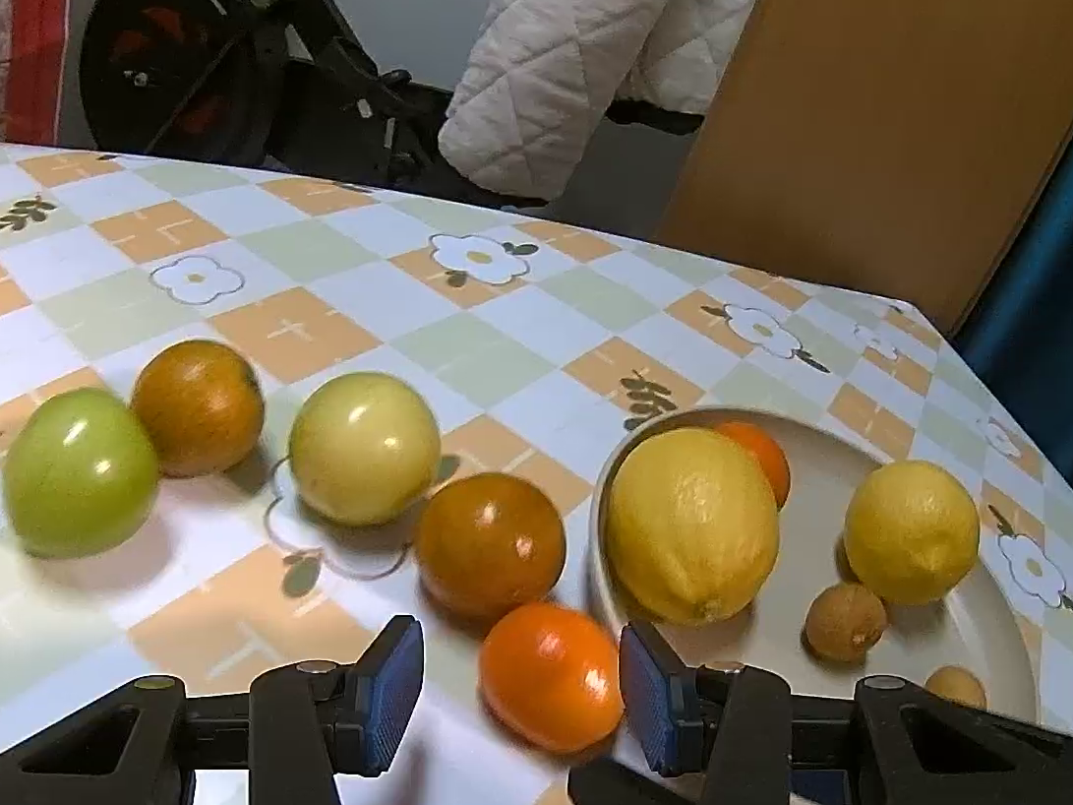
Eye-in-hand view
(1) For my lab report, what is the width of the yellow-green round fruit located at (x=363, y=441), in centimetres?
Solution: My estimate is 4.7 centimetres.
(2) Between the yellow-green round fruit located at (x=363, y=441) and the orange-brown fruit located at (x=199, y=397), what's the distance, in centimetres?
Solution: Best guess: 5.2 centimetres.
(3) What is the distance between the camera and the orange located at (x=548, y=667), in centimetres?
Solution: I'd say 17.9 centimetres.
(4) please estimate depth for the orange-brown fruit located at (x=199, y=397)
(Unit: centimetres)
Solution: About 20.3 centimetres.
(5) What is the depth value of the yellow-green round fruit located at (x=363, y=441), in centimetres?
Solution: 21.0 centimetres from the camera.
